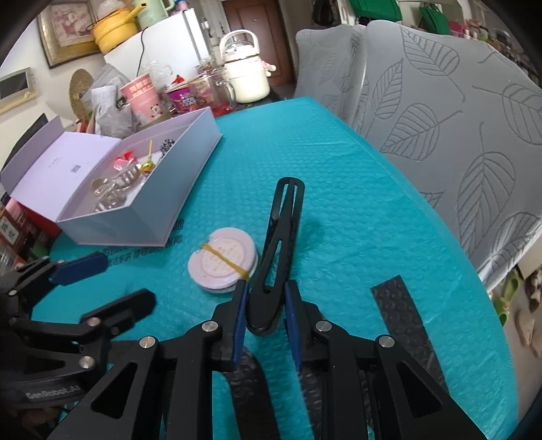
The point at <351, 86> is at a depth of 0.440 meters.
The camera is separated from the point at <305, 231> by 0.165 meters.
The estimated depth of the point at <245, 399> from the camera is 0.098 meters.
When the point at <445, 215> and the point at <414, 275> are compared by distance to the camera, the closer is the point at <414, 275>.
